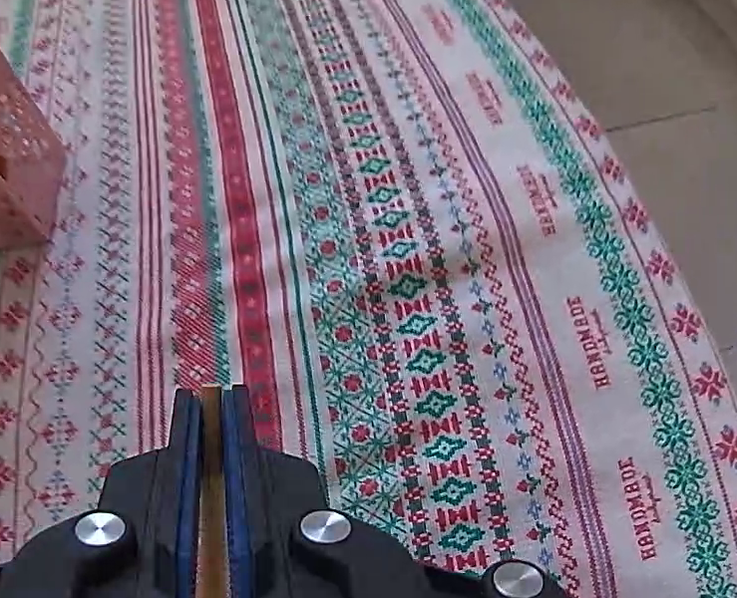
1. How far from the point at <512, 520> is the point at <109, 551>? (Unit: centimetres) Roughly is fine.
18 centimetres
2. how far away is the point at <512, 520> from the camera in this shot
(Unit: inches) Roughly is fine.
8 inches
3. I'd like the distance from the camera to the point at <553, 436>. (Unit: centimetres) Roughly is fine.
23 centimetres
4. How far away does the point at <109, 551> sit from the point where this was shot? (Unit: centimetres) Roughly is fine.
7 centimetres
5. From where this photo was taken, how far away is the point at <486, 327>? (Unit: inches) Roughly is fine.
10 inches
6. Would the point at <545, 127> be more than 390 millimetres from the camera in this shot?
No
